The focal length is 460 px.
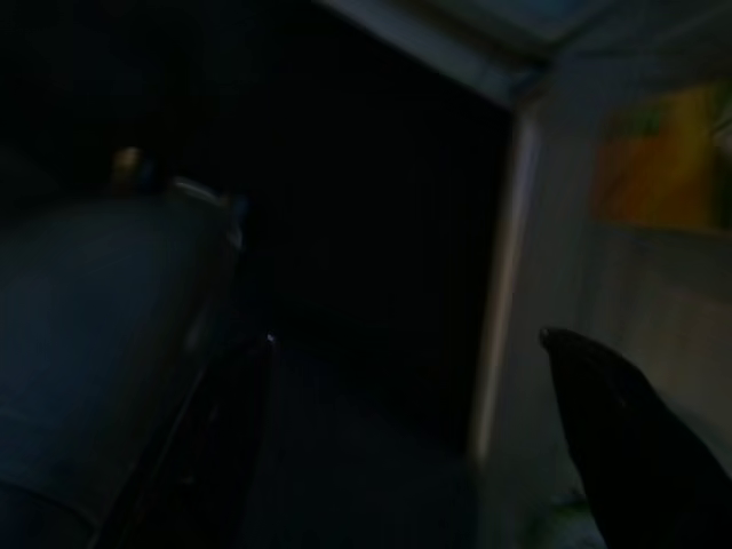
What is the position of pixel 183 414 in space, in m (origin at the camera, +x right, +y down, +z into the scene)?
(-0.030, 0.024, 0.075)

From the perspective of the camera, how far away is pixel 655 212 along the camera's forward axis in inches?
10.08

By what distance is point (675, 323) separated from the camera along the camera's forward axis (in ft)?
0.943

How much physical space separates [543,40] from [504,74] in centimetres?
9.5

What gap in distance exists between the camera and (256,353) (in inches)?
3.77

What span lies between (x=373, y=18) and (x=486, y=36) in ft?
0.530

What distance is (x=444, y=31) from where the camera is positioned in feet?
2.141

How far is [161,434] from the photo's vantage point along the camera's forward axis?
7.2cm

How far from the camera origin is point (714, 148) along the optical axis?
0.217 metres

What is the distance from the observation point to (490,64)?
664mm

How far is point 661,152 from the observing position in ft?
0.829

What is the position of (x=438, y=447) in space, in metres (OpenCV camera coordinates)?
(0.131, 0.314, 0.803)

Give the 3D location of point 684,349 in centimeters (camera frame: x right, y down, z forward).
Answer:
(19.5, 4.9, 27.6)

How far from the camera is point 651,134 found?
264 millimetres
